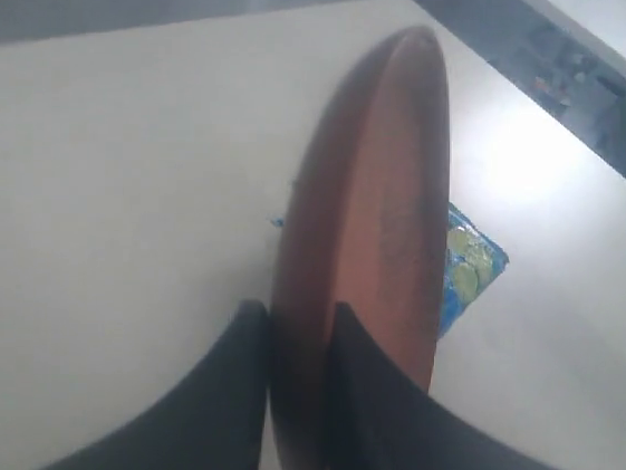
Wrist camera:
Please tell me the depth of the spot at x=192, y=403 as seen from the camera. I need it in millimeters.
76
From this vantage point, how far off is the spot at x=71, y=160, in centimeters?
36.1
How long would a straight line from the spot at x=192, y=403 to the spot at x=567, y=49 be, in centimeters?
119.6
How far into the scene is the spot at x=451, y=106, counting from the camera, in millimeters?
618
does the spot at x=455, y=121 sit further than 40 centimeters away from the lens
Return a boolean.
True
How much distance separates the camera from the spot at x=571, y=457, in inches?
14.7
